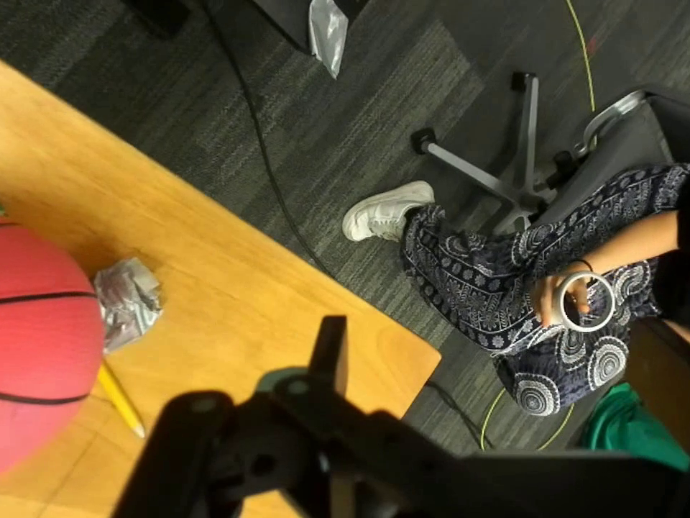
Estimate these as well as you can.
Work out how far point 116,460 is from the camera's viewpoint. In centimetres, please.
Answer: 36.8 cm.
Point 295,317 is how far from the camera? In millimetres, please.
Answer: I'd say 397 mm.
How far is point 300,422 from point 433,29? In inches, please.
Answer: Somewhere around 56.3 in.
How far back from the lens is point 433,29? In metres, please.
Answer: Roughly 1.365 m from the viewpoint.
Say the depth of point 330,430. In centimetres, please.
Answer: It's roughly 9.4 cm from the lens.
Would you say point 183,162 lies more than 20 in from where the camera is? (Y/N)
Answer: Y
